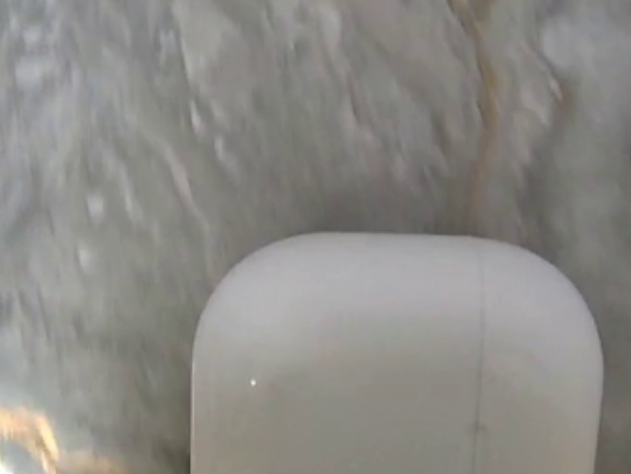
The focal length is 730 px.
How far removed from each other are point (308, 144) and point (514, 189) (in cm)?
2.7

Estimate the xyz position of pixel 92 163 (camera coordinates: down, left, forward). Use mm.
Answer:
(-9, 28, 96)

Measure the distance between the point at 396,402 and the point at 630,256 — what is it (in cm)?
4.4

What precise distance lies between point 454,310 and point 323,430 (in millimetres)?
17

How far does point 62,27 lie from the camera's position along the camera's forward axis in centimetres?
9.4

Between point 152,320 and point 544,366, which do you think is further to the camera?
point 152,320

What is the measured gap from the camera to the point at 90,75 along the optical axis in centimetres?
9.4

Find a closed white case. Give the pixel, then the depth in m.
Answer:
[391, 437], 0.071 m

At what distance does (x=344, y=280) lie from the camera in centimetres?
7.3

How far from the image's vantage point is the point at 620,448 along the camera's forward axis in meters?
0.098

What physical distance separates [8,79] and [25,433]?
1.82 inches

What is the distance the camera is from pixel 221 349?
75 mm

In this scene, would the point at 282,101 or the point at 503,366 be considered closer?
the point at 503,366

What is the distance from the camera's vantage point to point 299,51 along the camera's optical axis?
9.3 centimetres

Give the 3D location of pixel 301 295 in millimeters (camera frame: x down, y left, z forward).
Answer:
(6, 1, 73)

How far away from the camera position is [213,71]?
94 millimetres

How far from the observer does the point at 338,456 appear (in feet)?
0.235

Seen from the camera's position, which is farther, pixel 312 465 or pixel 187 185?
pixel 187 185
